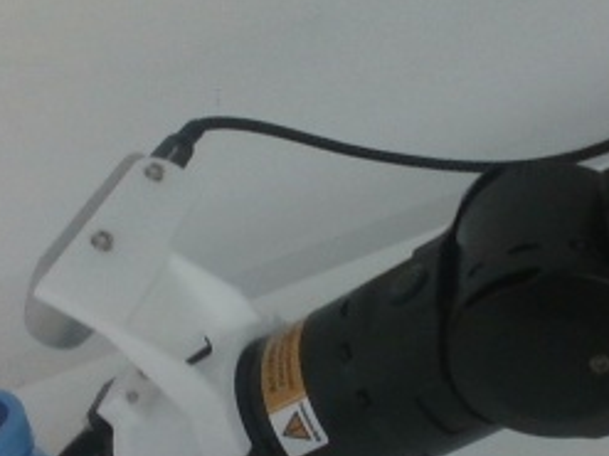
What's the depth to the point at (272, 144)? It's 744 mm away.
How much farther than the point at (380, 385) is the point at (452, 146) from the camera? Around 520 mm deeper.
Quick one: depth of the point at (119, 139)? Around 686 mm.
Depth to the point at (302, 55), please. I'd estimate 722 mm.
